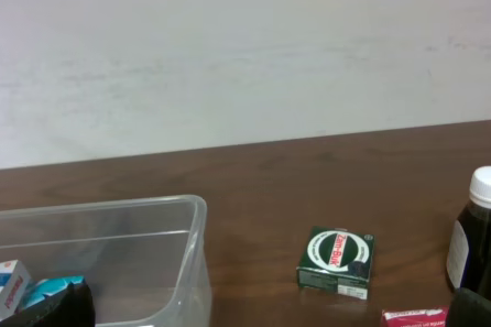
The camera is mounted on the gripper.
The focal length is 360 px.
**Question:** Can the hand, opened 0.046 m, get around the small green box?
**Answer:** No.

**Question:** Give me the depth of the small green box.
**Answer:** 0.321 m.

